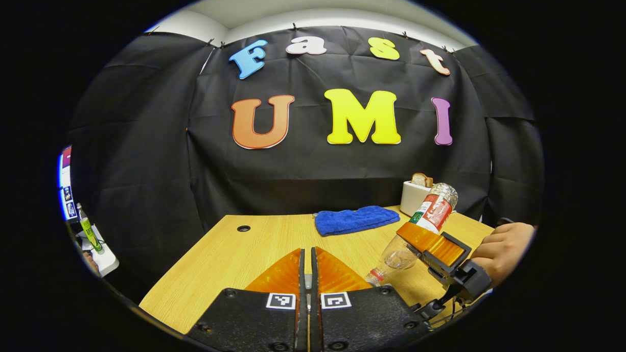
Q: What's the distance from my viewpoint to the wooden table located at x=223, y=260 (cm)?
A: 33.7 cm or so.
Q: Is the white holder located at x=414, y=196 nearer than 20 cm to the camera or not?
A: No.
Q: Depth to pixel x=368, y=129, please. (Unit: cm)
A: It's roughly 66.3 cm from the lens.
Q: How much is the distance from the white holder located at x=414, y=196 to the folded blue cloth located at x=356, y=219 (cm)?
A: ~26.9 cm
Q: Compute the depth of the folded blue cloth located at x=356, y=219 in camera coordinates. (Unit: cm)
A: The depth is 57.1 cm.
